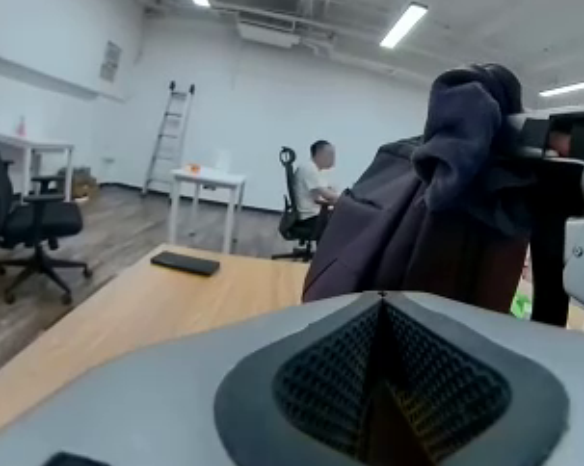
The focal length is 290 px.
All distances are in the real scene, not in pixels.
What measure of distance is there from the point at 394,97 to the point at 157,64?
4.128m

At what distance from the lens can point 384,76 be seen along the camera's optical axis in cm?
434.7

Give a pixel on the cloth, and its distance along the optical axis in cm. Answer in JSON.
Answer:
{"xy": [465, 124], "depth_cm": 16.0}

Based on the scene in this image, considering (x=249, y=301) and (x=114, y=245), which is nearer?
(x=249, y=301)

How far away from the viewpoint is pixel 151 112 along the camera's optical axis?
4.593m

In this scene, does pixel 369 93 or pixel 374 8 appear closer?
pixel 374 8

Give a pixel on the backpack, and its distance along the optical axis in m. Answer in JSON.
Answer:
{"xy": [378, 228], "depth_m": 0.254}

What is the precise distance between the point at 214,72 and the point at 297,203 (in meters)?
3.257

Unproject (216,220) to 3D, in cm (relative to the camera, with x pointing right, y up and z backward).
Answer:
(-104.5, 15.4, -423.3)

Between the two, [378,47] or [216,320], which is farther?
[378,47]

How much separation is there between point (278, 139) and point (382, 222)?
4657mm

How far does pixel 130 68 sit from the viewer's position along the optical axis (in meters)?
4.270

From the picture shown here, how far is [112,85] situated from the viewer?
4058mm

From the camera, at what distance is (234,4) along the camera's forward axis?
346.0cm

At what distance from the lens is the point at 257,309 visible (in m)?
0.672

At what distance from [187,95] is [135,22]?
1481 mm

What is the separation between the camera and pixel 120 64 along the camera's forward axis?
4008mm

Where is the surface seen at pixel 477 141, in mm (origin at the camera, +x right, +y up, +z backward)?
(119, 56, -158)

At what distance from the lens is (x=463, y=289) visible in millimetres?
220
